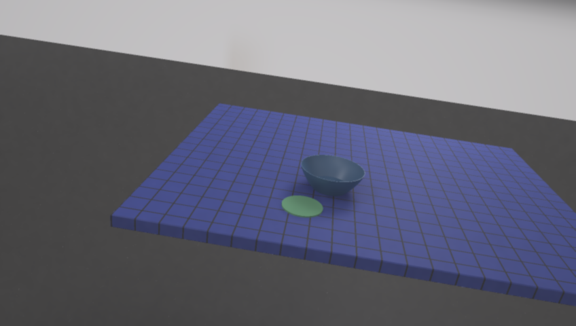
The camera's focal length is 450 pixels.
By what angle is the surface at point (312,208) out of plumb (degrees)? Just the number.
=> 90
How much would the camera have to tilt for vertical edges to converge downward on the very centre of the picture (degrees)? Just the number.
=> 67
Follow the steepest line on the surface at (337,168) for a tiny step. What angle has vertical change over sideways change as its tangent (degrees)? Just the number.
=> 57
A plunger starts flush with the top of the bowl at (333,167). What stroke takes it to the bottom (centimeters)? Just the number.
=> 4.9
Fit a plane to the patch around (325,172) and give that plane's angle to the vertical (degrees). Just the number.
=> 38
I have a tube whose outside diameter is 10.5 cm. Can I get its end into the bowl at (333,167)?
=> Yes
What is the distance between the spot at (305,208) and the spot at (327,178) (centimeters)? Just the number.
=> 17.7
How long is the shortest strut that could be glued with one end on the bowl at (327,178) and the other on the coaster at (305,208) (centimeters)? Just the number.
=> 3.4
